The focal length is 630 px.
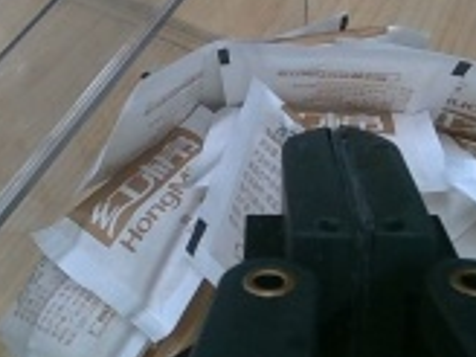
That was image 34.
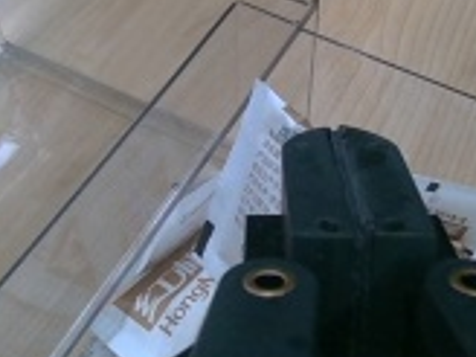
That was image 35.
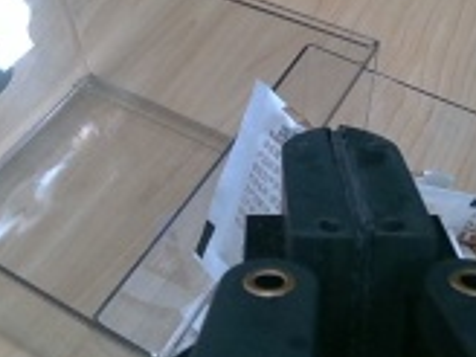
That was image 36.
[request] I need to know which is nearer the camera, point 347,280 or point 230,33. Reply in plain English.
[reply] Looks like point 347,280.
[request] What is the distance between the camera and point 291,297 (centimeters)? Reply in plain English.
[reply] I'd say 7.1 cm.
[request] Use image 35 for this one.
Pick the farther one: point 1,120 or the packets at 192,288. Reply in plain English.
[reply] Point 1,120, it's more distant.
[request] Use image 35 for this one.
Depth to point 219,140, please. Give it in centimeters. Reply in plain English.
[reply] It's roughly 18.2 cm from the lens.
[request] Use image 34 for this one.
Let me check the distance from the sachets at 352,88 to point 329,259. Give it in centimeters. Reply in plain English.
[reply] approx 11.3 cm
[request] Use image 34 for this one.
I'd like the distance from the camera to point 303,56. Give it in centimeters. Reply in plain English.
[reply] 17.5 cm.
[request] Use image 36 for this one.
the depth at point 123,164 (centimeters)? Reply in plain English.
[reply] Depth: 36.4 cm.
